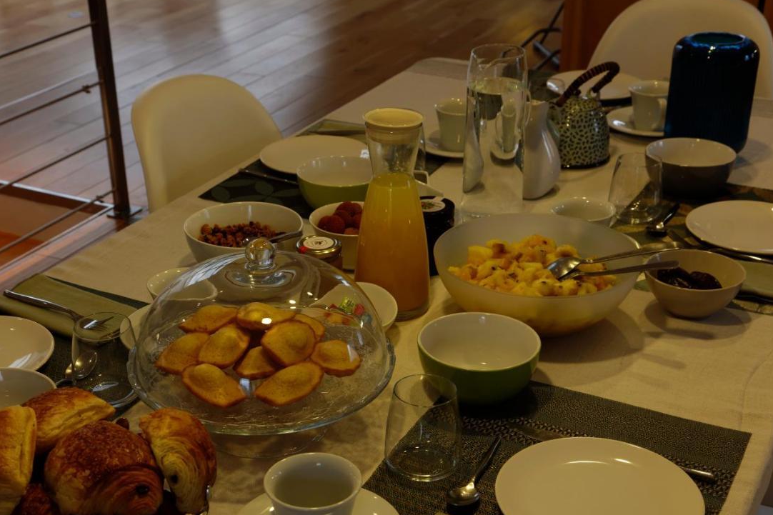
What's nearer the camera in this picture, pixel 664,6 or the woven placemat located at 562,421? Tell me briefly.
The woven placemat located at 562,421 is nearer.
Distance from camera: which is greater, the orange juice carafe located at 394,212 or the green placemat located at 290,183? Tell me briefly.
That would be the green placemat.
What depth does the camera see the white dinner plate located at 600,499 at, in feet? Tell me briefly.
Estimated at 4.8 feet.
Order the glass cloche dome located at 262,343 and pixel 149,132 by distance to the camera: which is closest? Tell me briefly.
That would be the glass cloche dome located at 262,343.
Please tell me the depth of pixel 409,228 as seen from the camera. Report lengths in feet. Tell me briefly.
Roughly 5.8 feet from the viewpoint.
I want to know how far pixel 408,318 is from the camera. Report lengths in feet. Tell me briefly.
6.0 feet, roughly.
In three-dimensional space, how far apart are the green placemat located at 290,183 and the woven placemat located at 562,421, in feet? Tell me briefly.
Around 2.6 feet.
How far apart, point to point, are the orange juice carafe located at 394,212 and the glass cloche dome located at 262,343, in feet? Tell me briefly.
Around 1.1 feet, point to point.
